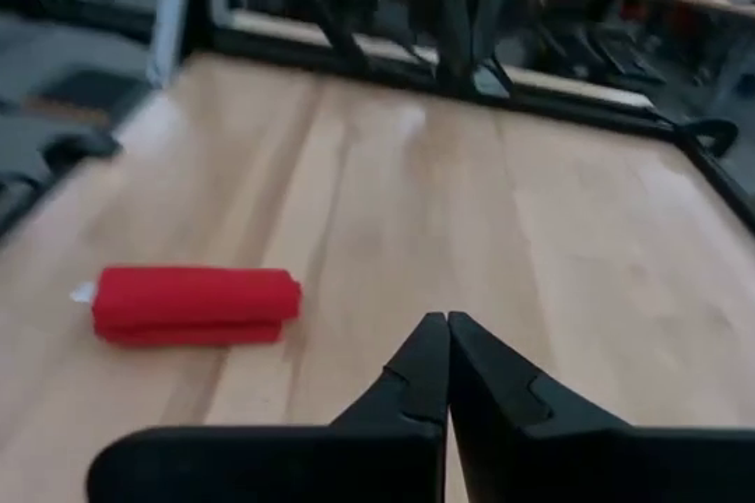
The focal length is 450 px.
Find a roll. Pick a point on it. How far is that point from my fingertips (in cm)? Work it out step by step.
Where the fingertips would meet: at (447, 331), depth ≈ 10.9 cm
Roll: at (196, 303), depth ≈ 28.5 cm
Ahead = object depth - fingertip depth = 28.5 - 10.9 = 17.6 cm
Right of the fingertips ≈ -14.1 cm
Down from the fingertips ≈ 1.3 cm
Total distance = sqrt(ahead^2 + right^2 + down^2) = sqrt(17.6^2 + (-14.1)^2 + 1.3^2) = 22.6 cm
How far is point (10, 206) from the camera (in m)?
0.353
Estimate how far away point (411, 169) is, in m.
0.496
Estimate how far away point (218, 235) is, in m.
0.373
